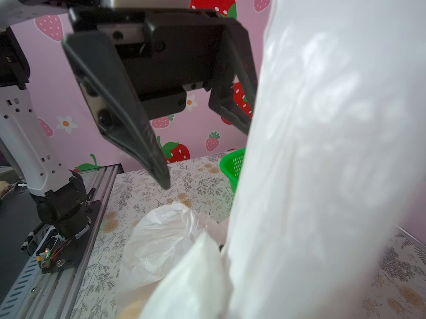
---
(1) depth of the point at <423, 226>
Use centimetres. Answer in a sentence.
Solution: Looking through the camera, the point at <423, 226> is about 39.7 cm away.
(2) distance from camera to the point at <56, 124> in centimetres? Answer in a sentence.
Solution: The distance between the lens and the point at <56, 124> is 63.3 cm.
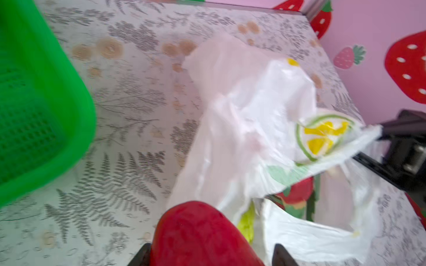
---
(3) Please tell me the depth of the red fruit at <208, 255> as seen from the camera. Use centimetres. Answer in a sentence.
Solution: Measured from the camera, the red fruit at <208, 255> is 7.2 cm away.
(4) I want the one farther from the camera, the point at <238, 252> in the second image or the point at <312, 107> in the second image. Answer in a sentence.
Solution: Between the point at <238, 252> in the second image and the point at <312, 107> in the second image, the greater distance from the camera belongs to the point at <312, 107> in the second image.
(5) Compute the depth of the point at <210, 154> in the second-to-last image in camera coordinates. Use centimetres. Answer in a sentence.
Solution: Looking through the camera, the point at <210, 154> in the second-to-last image is about 83.9 cm away.
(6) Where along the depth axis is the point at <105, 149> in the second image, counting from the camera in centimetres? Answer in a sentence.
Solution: The z-distance from the camera to the point at <105, 149> in the second image is 28.0 cm.
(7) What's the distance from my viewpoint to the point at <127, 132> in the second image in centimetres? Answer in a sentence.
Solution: As far as I can tell, the point at <127, 132> in the second image is 30.0 cm from the camera.
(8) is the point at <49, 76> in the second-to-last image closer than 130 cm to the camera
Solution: Yep.
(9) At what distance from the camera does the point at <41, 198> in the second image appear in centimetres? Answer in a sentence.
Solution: The camera depth at the point at <41, 198> in the second image is 23.2 cm.
